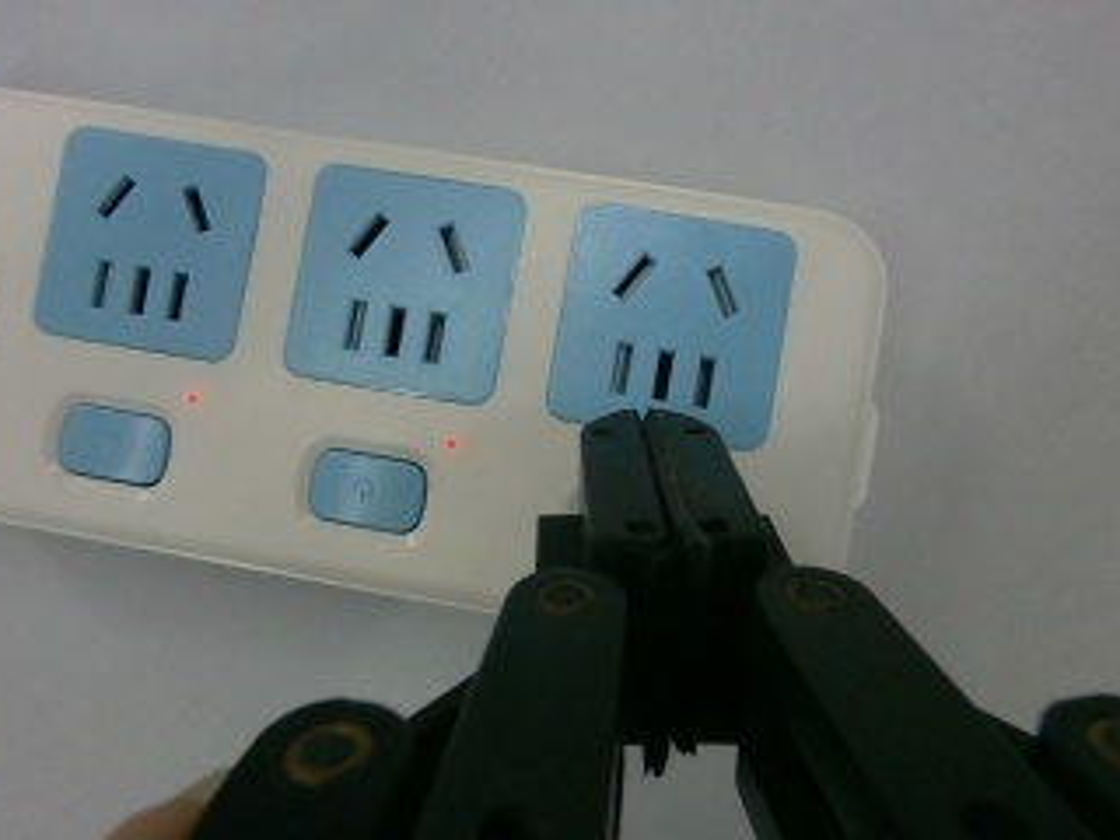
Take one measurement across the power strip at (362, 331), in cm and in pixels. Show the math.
True size: about 6.9 cm
Endpoints: (326, 578), (390, 149)
Apparent size = sqrt((390 - 326)^2 + (578 - 149)^2) = 434 px
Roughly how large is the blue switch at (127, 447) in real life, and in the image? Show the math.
True size: about 1.8 cm
Endpoints: (60, 435), (167, 455)
Apparent size = sqrt((167 - 60)^2 + (455 - 435)^2) = 109 px
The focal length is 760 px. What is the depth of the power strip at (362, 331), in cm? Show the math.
Depth = focal length * true size / apparent size = 760 * 6.9 / 434 = 12.1 cm
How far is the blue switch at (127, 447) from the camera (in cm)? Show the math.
Depth = focal length * true size / apparent size = 760 * 1.8 / 109 = 12.6 cm
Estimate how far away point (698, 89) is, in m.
0.150
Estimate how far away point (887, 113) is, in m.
0.148
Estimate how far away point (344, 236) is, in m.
0.120
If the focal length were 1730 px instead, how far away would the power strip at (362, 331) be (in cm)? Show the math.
Depth = focal length * true size / apparent size = 1730 * 6.9 / 434 = 27.5 cm
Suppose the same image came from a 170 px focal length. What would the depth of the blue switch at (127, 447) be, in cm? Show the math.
Depth = focal length * true size / apparent size = 170 * 1.8 / 109 = 2.8 cm
